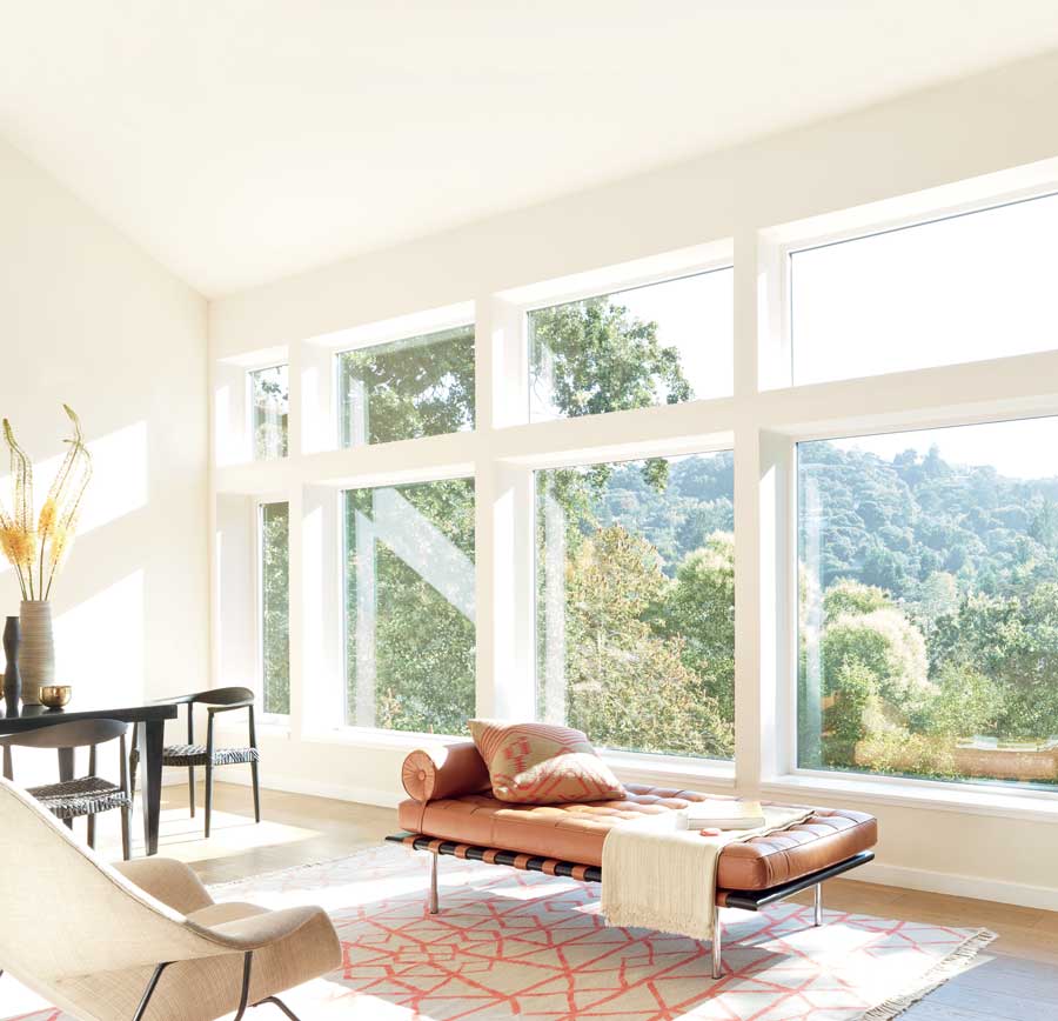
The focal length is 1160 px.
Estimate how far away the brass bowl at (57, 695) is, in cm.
540.2
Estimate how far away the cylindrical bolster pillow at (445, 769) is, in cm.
472.3
